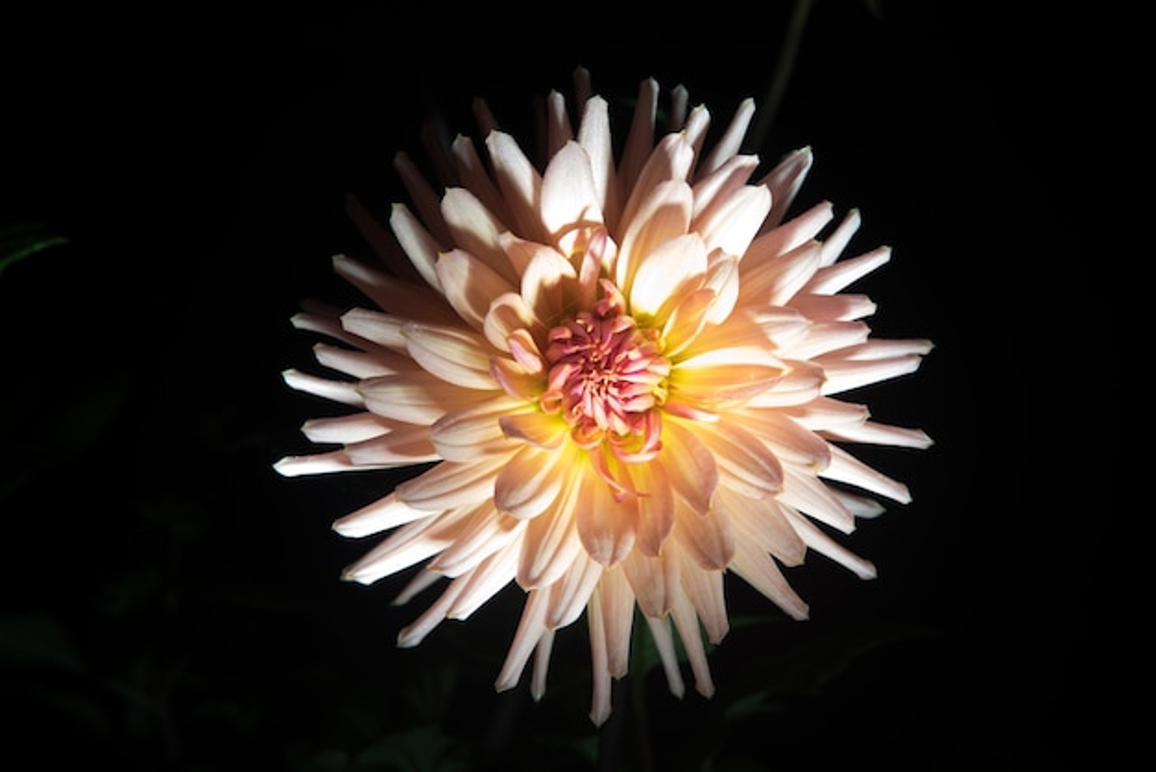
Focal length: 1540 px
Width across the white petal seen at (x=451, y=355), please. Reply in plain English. Best guess: 1.0 cm.
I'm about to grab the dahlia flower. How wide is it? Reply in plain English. Best guess: 13.2 cm.
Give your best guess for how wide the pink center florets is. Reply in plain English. My estimate is 2.7 cm.
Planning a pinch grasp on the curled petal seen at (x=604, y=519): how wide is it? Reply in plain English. About 1.2 cm, judging by the image.
